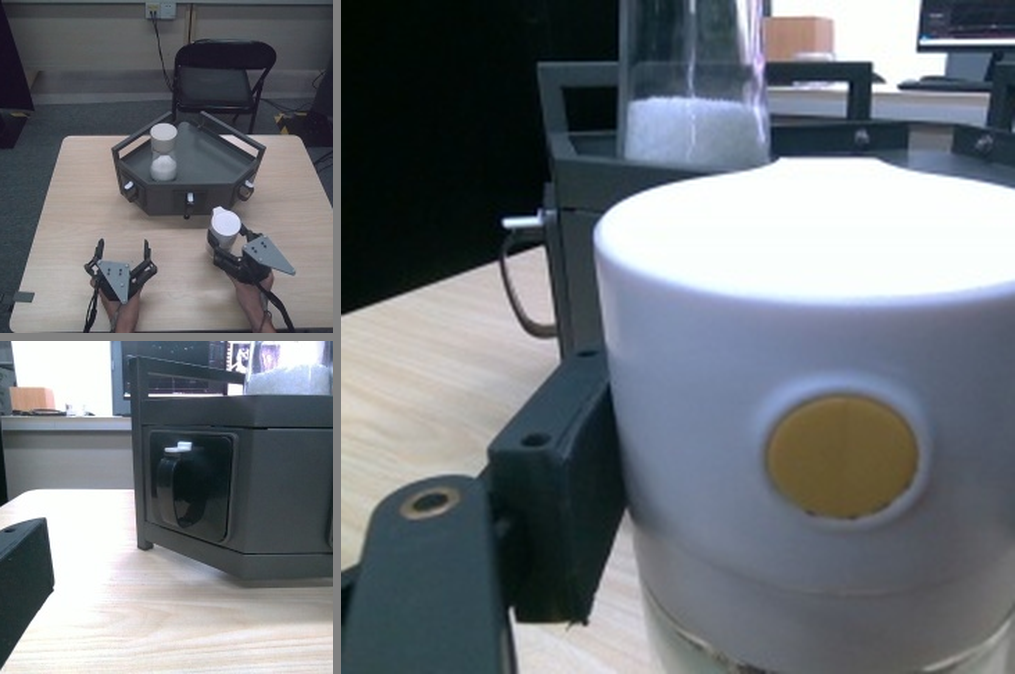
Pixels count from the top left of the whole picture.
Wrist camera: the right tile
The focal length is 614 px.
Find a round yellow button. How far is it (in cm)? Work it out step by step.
Location: (842, 456)
Endpoints: (766, 456), (918, 456)
Apparent span = 918 − 766 = 152 px
Actual span ≈ 1.6 cm
Distance from the camera = focal length × actual span ÷ apparent span = 614 × 1.6 ÷ 152 = 6.5 cm
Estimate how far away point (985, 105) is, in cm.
144.3
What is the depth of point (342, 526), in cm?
28.1
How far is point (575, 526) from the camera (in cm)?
7.3
